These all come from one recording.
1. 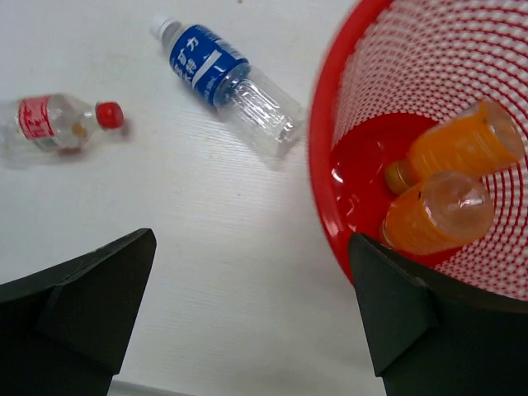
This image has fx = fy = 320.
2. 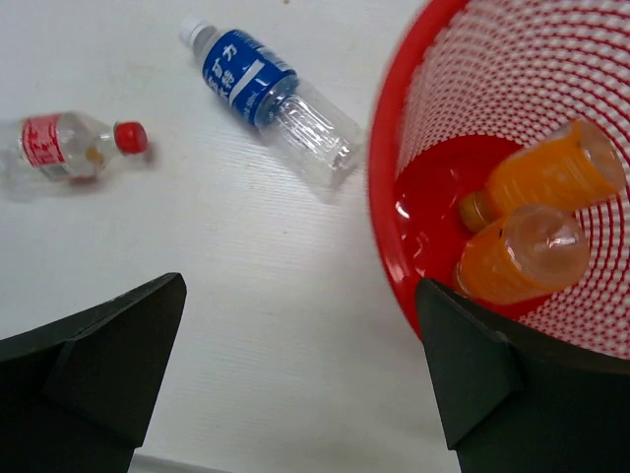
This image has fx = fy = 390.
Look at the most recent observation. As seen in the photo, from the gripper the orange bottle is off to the right.
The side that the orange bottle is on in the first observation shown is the right.
